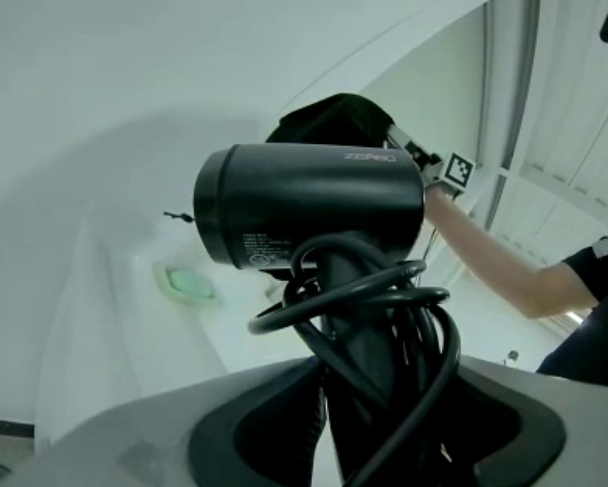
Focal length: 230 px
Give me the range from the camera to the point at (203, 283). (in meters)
0.486 m

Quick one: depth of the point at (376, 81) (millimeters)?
689 mm

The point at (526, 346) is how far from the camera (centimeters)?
267.3 cm

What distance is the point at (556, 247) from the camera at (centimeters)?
193.9 cm

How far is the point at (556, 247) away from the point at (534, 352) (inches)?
82.7 in

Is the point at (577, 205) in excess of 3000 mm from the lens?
No

